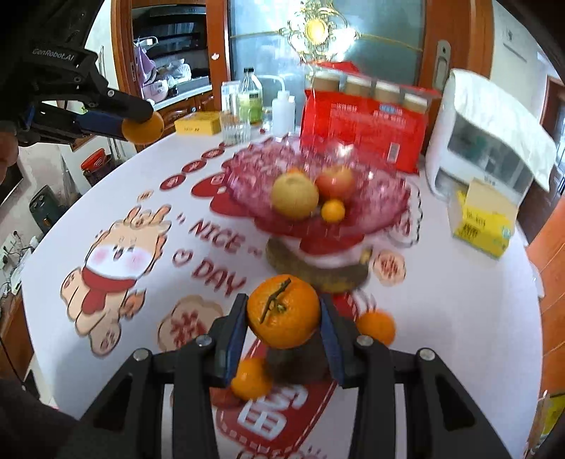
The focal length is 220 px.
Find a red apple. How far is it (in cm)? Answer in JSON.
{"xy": [336, 182], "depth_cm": 30.5}
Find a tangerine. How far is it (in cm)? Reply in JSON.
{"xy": [283, 308], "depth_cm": 10.0}
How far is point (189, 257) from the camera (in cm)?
27.9
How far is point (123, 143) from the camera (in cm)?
110.9
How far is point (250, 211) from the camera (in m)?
0.236
